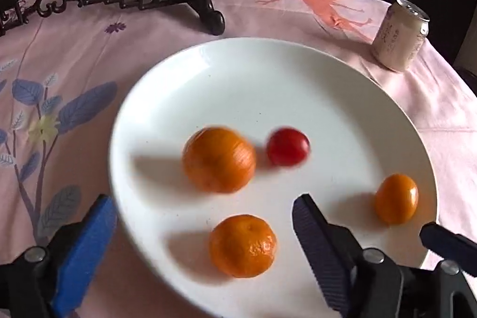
To tow the small orange at (x=396, y=199) toward the nearer side edge of the picture, do you pull it right?
Answer: yes
Does the right side of the frame lie nearer to the small orange at (x=396, y=199) than the left side does?
Answer: yes
